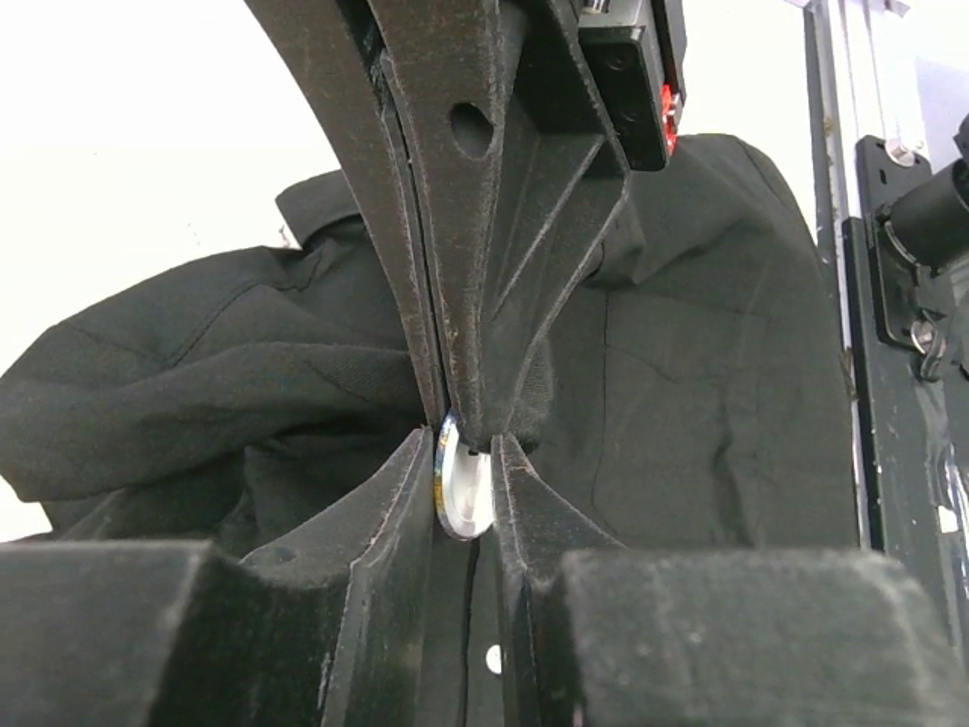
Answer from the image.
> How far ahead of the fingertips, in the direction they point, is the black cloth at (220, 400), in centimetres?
2.3cm
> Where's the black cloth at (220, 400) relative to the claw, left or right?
left
